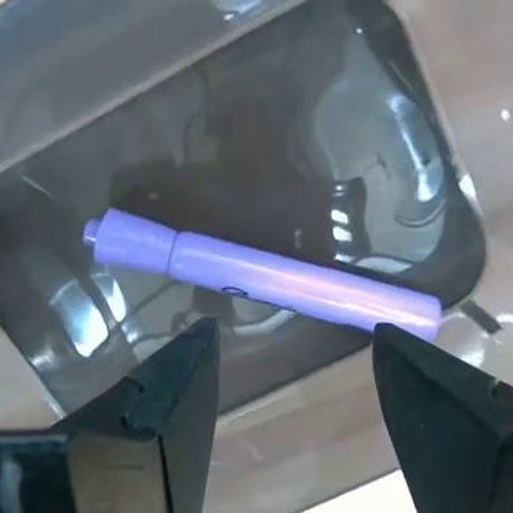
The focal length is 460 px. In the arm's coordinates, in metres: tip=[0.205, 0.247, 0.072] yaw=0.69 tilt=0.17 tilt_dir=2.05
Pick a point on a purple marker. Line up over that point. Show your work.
Purple marker: pixel (264, 271)
Spot straight below the gripper: (286, 291)
Offset right in the image ≈ -0.007 m
Offset up in the image ≈ 0.007 m
Image right, in the arm's axes = (cos(yaw), sin(yaw)) = (cos(0.69), sin(0.69)) = (0.771, 0.637)
Image up, in the arm's axes = (-sin(yaw), cos(yaw)) = (-0.637, 0.771)
Move = offset right × image right + offset up × image up = -0.007 × (0.771, 0.637) + 0.007 × (-0.637, 0.771) = (-0.010, 0.001) m
Goal = tip + move = (0.205, 0.247) + (-0.010, 0.001) = (0.195, 0.248) m
Length of the move = √((-0.010)² + 0.001²) = 0.010 m
Lined up before the move (within 0.02 m)? 0.010 < 0.02, so yes
